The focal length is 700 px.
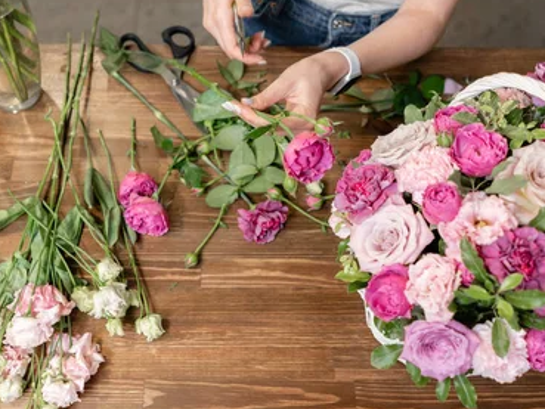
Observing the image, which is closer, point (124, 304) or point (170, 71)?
point (124, 304)

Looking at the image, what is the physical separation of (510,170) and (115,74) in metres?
0.69

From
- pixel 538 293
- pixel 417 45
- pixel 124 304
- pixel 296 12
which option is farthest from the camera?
pixel 296 12

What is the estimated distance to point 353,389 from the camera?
2.90ft

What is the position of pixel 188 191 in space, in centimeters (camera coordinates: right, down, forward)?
(-13, -2, 105)

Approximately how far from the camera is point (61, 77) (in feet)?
3.79

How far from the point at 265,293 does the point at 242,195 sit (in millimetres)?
150

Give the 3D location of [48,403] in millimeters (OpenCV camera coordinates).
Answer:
(-270, 240, 832)

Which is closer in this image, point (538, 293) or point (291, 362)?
point (538, 293)

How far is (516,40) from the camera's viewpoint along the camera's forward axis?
241 cm

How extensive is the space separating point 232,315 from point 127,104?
41 centimetres

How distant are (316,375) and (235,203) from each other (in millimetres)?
287

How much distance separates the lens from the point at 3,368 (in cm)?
84

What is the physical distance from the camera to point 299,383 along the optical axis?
89cm

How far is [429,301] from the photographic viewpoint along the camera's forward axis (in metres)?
0.66

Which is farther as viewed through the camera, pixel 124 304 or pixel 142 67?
pixel 142 67

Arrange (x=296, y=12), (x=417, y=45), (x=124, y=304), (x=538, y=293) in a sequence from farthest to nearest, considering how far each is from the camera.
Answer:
(x=296, y=12), (x=417, y=45), (x=124, y=304), (x=538, y=293)

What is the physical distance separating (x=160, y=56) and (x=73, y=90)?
153 mm

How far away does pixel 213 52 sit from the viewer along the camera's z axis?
3.93 ft

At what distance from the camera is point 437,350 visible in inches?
26.5

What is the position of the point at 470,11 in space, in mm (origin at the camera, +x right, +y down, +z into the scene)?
(693, -677, 2474)

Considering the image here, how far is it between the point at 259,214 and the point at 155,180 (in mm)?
188

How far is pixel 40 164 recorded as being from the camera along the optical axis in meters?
1.07
